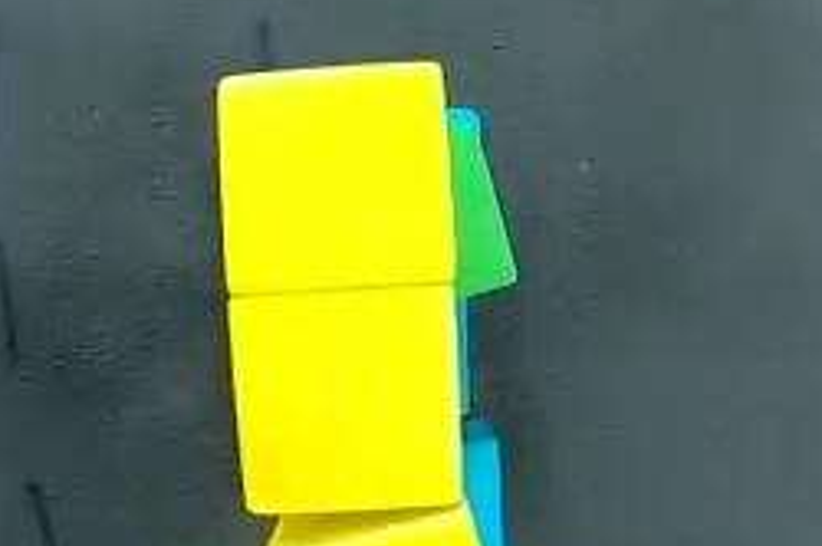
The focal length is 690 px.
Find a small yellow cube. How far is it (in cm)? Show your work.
Position in the image: (346, 379)
Opposite edges: (341, 295), (353, 512)
Apparent size = √((353 - 341)² + (512 - 295)²) = 217 px
Actual size ≈ 3.0 cm
Distance from the camera = focal length · actual size / apparent size = 690 · 3.0 / 217 = 9.5 cm
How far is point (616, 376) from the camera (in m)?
0.179
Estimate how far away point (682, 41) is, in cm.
17.3
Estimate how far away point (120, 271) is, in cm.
17.9
